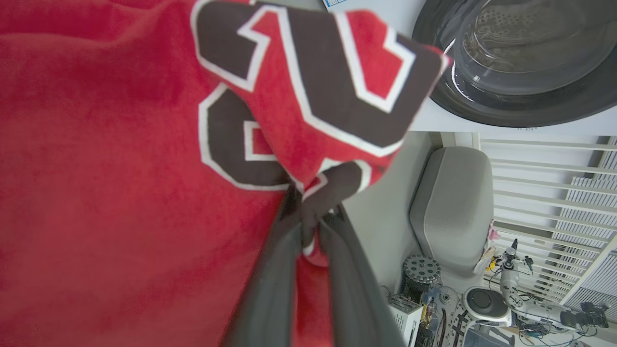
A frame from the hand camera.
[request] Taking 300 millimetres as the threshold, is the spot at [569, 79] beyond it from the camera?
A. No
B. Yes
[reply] B
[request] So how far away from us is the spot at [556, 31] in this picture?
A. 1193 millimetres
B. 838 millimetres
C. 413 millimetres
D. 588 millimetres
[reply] C
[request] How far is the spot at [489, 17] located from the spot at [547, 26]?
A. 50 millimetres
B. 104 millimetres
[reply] B
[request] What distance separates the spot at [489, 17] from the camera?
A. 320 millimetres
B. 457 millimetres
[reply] B
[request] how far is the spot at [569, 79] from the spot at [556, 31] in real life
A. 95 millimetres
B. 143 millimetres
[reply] A
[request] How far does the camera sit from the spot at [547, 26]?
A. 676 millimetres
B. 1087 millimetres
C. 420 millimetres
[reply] C
